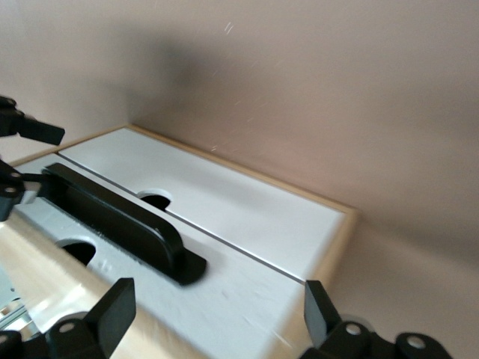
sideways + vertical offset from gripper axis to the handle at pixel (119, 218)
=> 8.1 cm to the left, 2.5 cm up
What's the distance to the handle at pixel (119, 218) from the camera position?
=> 21.8 cm
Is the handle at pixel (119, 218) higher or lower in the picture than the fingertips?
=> higher
